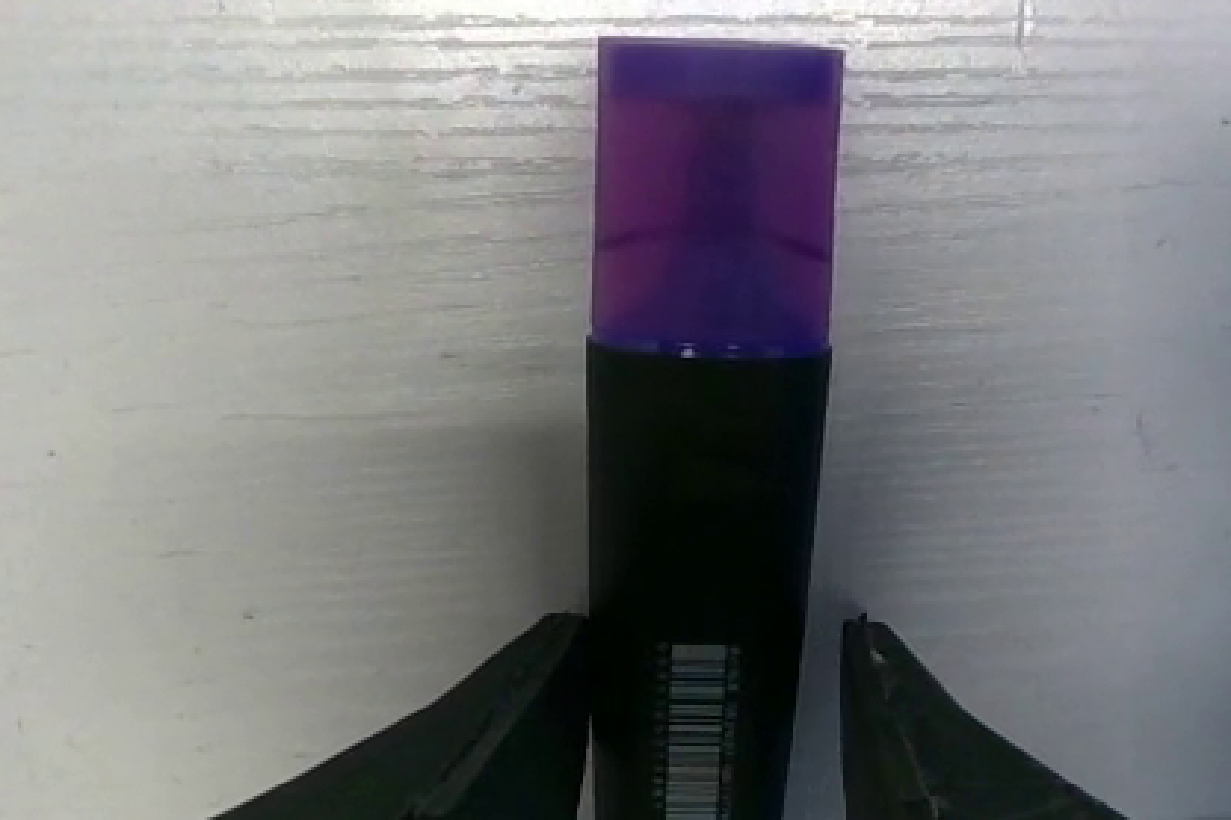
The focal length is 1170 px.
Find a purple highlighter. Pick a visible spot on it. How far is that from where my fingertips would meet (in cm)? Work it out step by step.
Where the fingertips would meet: at (711, 642), depth ≈ 14.9 cm
Purple highlighter: at (711, 472), depth ≈ 13.0 cm
Ahead = object depth - fingertip depth = 13.0 - 14.9 = -1.9 cm
Right of the fingertips ≈ 0.1 cm
Down from the fingertips ≈ -2.1 cm
Straight-line distance = sqrt(ahead^2 + right^2 + down^2) = sqrt((-1.9)^2 + 0.1^2 + (-2.1)^2) = 2.8 cm
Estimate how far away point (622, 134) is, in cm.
12.1
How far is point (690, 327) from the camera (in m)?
0.125
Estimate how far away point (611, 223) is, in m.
0.125
